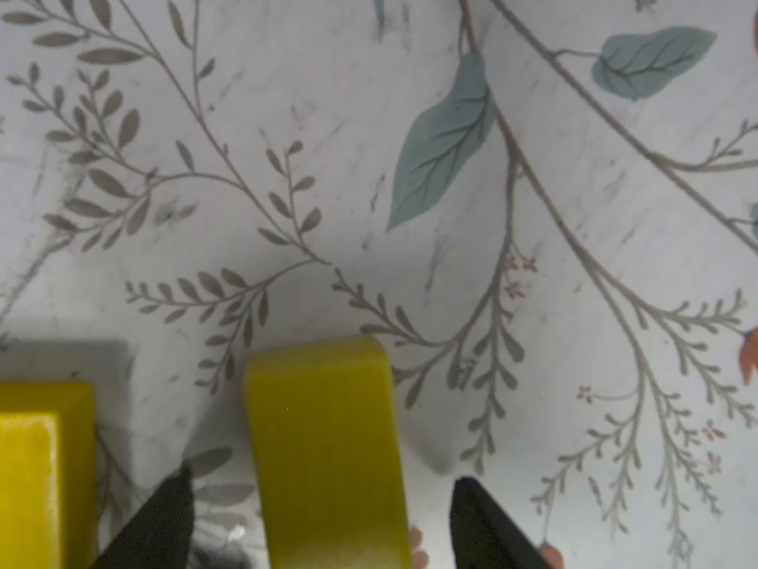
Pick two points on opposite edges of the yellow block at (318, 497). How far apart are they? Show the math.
Physical span ≈ 2.7 cm
Edges: (262, 504), (403, 488)
Span in pixels = √((403 - 262)² + (504 - 488)²) = 142 px
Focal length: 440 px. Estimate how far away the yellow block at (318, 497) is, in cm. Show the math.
Depth = focal length × physical span / span in pixels = 440 × 2.7 / 142 = 8.4 cm
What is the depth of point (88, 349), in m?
0.093
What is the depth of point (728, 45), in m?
0.103
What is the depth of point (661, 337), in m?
0.107
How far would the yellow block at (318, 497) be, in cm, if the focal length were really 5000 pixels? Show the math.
Depth = focal length × physical span / span in pixels = 5000 × 2.7 / 142 = 95.1 cm
